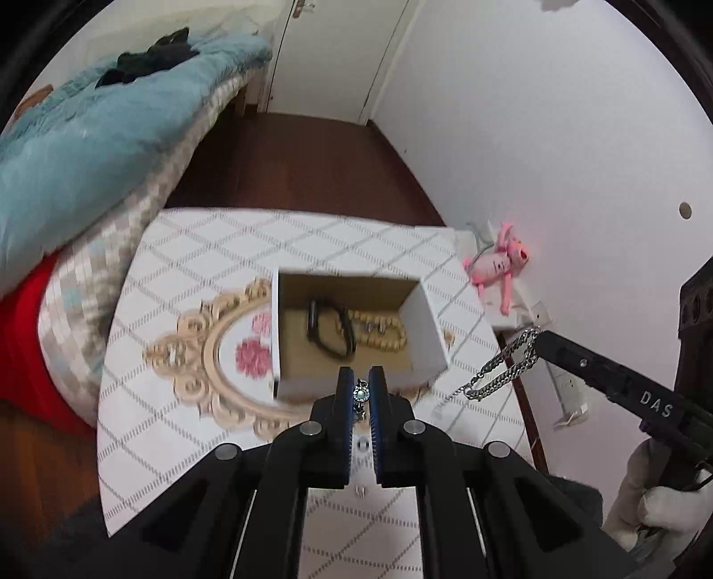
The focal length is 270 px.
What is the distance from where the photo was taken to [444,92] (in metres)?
1.081

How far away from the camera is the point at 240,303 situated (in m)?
0.311

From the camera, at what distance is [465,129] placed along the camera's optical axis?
101.3 cm

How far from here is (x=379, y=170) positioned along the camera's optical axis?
155.6 cm

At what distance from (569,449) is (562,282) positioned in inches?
22.00

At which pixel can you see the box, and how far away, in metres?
(356,334), 0.334 metres

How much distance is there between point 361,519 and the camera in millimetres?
214

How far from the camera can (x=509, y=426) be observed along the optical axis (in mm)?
325

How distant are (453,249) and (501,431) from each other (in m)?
0.348

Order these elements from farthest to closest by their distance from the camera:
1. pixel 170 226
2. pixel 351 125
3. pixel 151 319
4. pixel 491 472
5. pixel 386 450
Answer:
pixel 351 125 > pixel 170 226 > pixel 151 319 > pixel 386 450 > pixel 491 472

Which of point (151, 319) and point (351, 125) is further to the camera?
point (351, 125)

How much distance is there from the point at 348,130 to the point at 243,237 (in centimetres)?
192.8

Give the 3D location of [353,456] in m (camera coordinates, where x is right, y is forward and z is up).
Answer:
(-0.006, 0.253, -0.160)

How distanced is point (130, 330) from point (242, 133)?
168.1 centimetres

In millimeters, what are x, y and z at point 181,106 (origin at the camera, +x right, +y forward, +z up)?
(-386, 382, 426)

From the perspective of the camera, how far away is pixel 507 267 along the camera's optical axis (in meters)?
0.824

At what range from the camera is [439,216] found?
128.5 centimetres

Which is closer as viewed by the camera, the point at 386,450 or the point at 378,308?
the point at 386,450
